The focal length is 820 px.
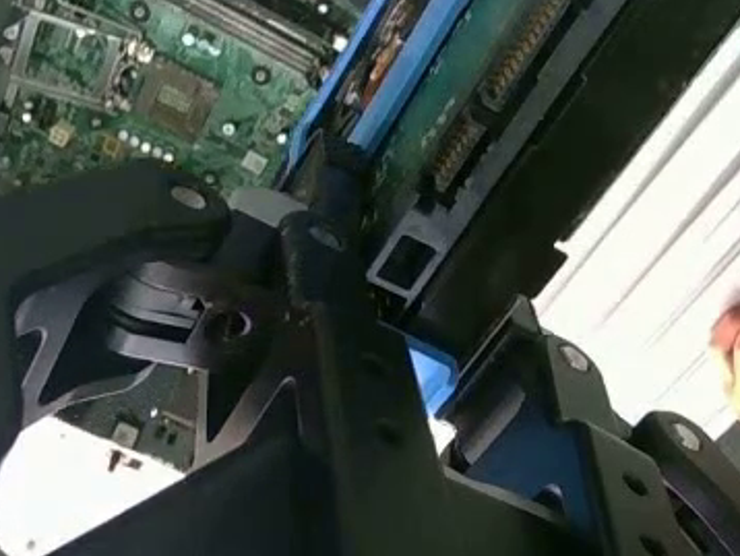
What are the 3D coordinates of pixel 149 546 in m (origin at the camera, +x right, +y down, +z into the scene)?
(-0.019, 0.023, 0.069)

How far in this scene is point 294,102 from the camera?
47.4 cm

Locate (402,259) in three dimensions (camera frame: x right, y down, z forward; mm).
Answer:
(5, -3, 137)

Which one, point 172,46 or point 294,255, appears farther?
point 172,46

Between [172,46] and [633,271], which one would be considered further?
[633,271]

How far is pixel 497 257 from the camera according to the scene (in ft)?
0.445

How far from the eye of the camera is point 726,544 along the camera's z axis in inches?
4.26

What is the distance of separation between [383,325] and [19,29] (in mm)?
405

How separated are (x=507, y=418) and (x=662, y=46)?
0.059 m

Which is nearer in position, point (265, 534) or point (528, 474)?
point (265, 534)

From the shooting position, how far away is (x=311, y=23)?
0.432m

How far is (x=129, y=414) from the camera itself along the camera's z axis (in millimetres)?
434

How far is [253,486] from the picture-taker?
0.261 feet

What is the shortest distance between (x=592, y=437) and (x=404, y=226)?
0.152ft

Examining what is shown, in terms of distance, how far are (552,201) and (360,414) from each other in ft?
0.201

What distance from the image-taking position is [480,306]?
0.459ft

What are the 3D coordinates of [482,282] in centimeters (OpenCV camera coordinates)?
(1.9, 0.1, 13.8)

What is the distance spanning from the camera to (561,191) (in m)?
0.130

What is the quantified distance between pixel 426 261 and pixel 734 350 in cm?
45.2

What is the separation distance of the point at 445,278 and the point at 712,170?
41.6cm

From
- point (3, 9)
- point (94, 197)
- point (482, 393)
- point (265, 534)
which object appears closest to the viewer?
point (265, 534)

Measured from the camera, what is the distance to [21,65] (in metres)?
0.446

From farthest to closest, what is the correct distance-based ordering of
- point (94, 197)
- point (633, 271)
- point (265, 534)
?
point (633, 271), point (94, 197), point (265, 534)
